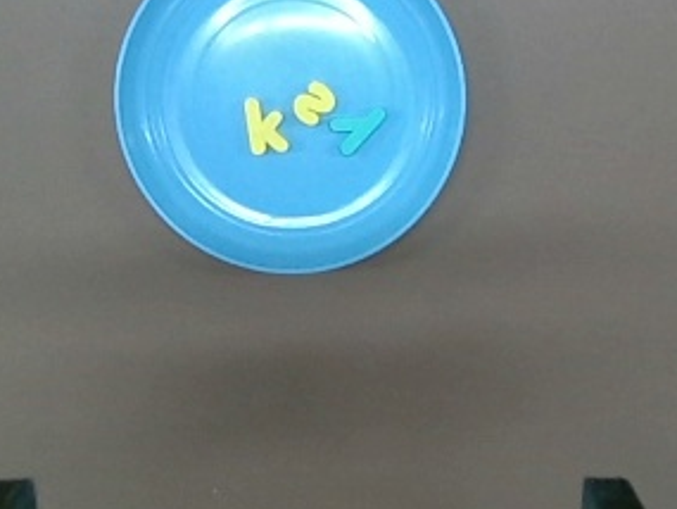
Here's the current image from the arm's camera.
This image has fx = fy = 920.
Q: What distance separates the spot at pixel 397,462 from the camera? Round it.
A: The depth is 59 centimetres.
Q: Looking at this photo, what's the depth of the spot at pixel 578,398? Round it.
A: Around 58 centimetres.
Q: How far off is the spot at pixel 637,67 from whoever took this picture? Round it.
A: The depth is 54 centimetres.
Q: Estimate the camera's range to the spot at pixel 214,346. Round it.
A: About 57 centimetres.
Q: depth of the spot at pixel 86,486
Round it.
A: Maybe 59 centimetres.
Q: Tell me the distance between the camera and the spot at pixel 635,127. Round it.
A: Around 54 centimetres.
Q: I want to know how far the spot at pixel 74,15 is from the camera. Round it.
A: Close to 53 centimetres.
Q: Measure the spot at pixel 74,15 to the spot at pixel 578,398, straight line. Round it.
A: About 38 centimetres, straight-line.
